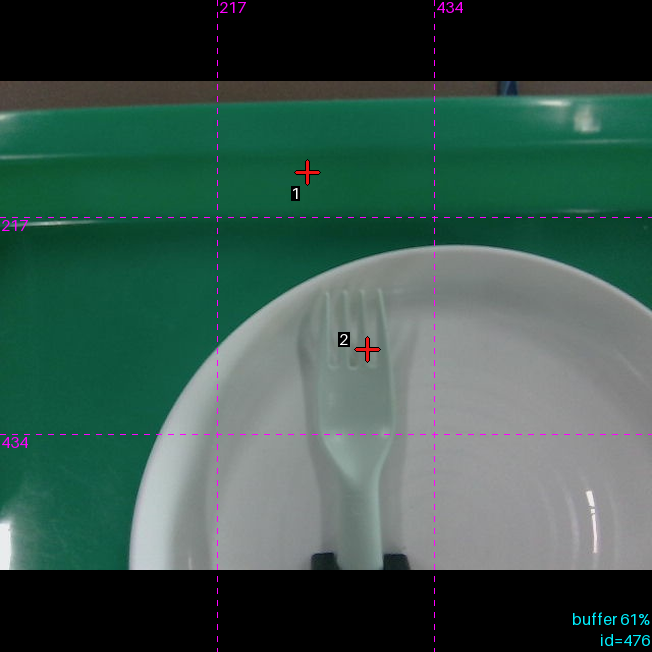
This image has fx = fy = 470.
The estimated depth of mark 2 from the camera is 14.5cm.
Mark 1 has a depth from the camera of 13.6cm.
